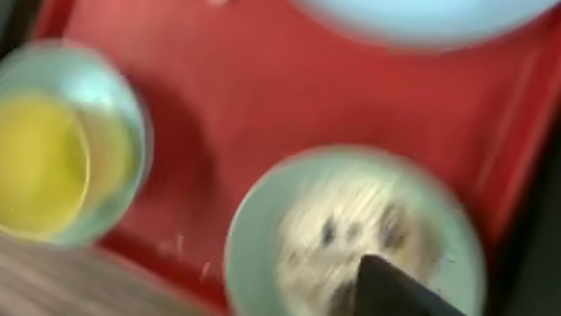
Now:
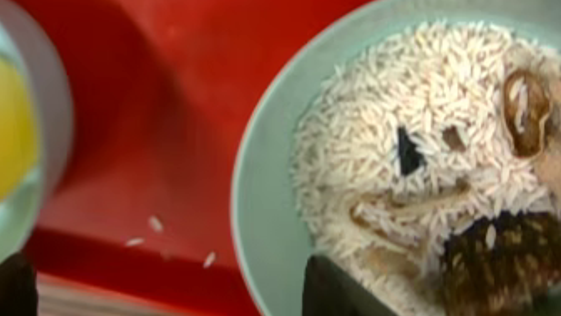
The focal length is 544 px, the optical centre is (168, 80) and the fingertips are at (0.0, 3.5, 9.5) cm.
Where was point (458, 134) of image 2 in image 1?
[356, 229]
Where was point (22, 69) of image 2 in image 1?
[133, 129]
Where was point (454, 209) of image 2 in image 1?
[345, 269]
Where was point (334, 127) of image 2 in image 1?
[295, 210]
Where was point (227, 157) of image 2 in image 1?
[232, 210]
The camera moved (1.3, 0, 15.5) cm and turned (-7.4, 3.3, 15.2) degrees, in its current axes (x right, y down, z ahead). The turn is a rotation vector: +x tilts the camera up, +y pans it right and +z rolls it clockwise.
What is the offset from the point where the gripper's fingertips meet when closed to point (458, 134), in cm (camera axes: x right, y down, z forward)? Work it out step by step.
Match in image 1: (356, 229)
Lens distortion: small
With the camera's turn undone = (356, 229) rotated by (7.4, -3.3, -15.2) degrees = (340, 107)
Parallax in x = 340 - 458 = -118 px
Pixels from centre = 340 - 168 = 172 px
Depth = (focal length * move right - pixels from centre * move ahead) / parallax = (544 * 1.3 - 172 * 15.5) / (-118) = (707.2 - 2666) / (-118) = -1958.8 / (-118) = 16.6 cm
Right of the camera = (x - centre x) * depth / focal length = (458 - 168) * 16.6 / 544 = 8.8 cm
Down from the camera = (y - centre y) * depth / focal length = (134 - 80) * 16.6 / 544 = 1.6 cm
From the fingertips = (right, down, depth) - fingertips = (8.8, 1.6, 16.6) - (0.0, 3.5, 9.5) = (8.8, -1.9, 7.1) cm
Is that point where the fingertips would close? no
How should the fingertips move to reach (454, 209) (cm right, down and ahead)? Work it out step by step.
Match in image 1: (345, 269)
Lens distortion: small
With the camera's turn undone = (345, 269) rotated by (7.4, -3.3, -15.2) degrees = (339, 146)
Parallax in x = 339 - 454 = -115 px
Pixels from centre = 339 - 168 = 171 px
Depth = (focal length * move right - pixels from centre * move ahead) / parallax = (544 * 1.3 - 171 * 15.5) / (-115) = (707.2 - 2650.5) / (-115) = -1943.3 / (-115) = 16.9 cm
Right of the camera = (x - centre x) * depth / focal length = (454 - 168) * 16.9 / 544 = 8.9 cm
Down from the camera = (y - centre y) * depth / focal length = (209 - 80) * 16.9 / 544 = 4.0 cm
From the fingertips = (right, down, depth) - fingertips = (8.9, 4.0, 16.9) - (0.0, 3.5, 9.5) = (8.9, 0.5, 7.4) cm
Is that point where the fingertips would close? no
